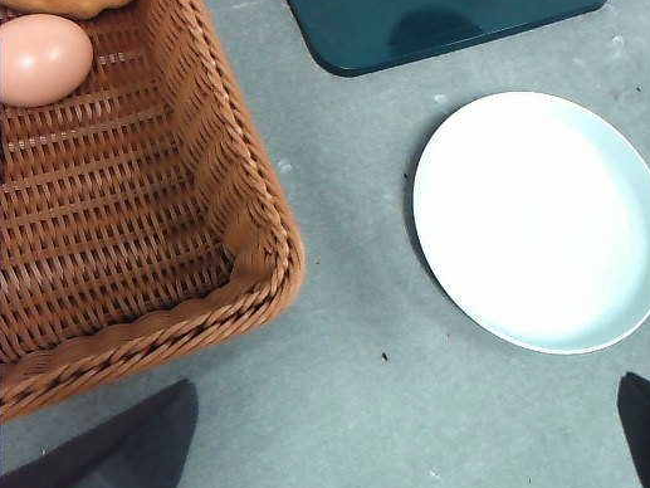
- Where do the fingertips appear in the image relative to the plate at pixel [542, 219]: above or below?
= below
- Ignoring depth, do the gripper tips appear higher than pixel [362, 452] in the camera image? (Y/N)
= Y
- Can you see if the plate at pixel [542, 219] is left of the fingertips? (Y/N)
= N
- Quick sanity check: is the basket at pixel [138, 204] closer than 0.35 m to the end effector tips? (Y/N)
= Y
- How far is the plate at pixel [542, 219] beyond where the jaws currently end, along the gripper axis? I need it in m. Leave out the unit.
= 0.275
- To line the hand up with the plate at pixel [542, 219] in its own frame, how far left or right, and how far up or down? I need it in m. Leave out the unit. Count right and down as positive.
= (0.090, 0.045)
